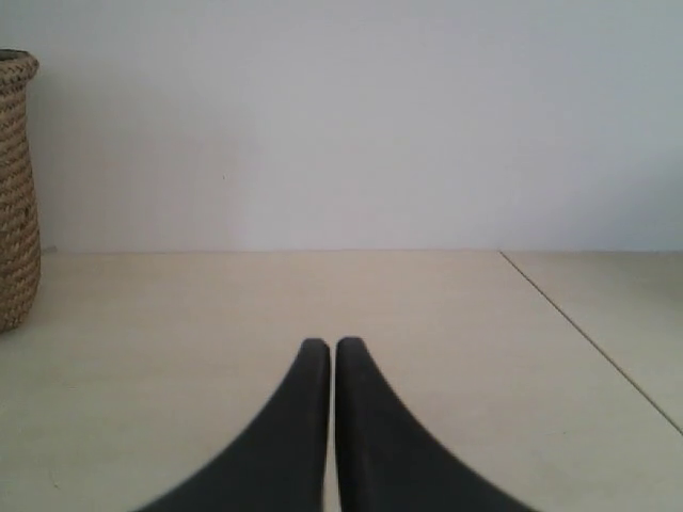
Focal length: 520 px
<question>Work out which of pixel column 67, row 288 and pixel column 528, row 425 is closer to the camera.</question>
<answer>pixel column 528, row 425</answer>
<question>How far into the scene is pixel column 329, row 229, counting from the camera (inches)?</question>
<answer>27.0</answer>
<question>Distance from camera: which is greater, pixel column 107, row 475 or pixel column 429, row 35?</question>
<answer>pixel column 429, row 35</answer>
